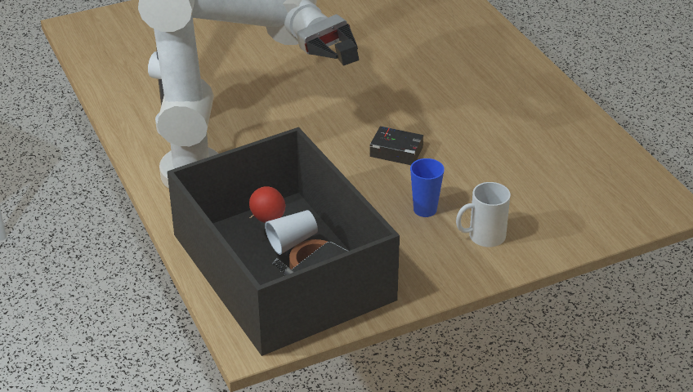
Query: Estimate depth: the cube at [346, 52].
Result: 2.58m
Query: What distance separates the cup at [426, 185] from the cube at [346, 52]?
Result: 0.32m
Query: whats closer to the camera point [233, 357] or point [610, 156]
Result: point [233, 357]
Query: Can you measure the mug at [487, 214] to point [233, 357]?
Result: 0.59m
Query: Does the cup at [426, 185] sit beyond the 1m mark from the camera? Write 1 for yes and 0 for no.
Result: 1
Query: Next: the mug at [487, 214] or point [507, 60], which is closer to the camera?
Result: the mug at [487, 214]
